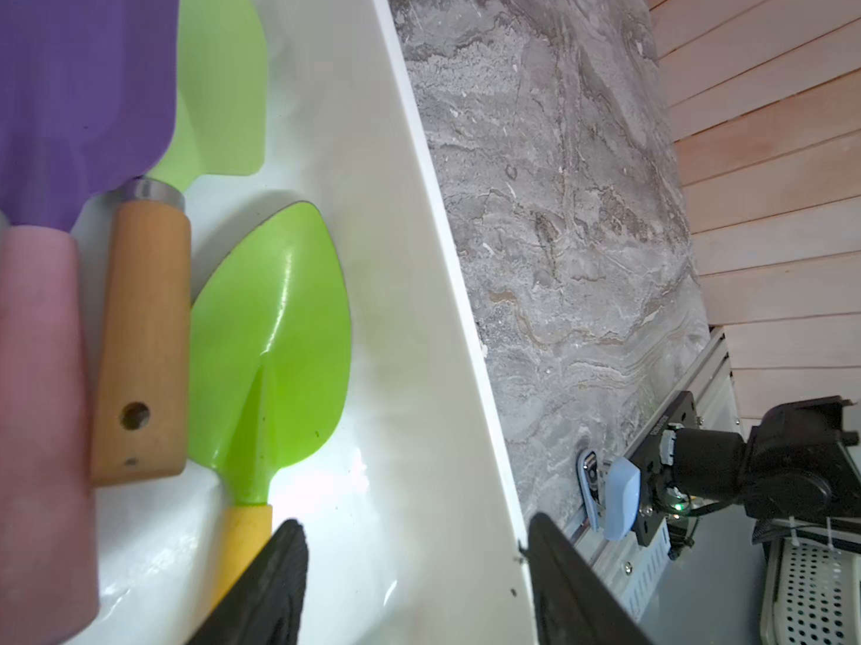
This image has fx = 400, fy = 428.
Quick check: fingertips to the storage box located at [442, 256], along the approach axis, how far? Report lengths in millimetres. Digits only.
68
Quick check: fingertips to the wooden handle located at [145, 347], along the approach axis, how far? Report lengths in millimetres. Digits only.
34
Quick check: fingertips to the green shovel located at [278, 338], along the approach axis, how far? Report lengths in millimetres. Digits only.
73
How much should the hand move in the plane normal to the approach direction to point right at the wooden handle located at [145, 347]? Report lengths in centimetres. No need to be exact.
left 8 and up 3
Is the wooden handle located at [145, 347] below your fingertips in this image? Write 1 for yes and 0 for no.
0
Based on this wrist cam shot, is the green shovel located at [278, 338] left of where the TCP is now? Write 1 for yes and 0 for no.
1
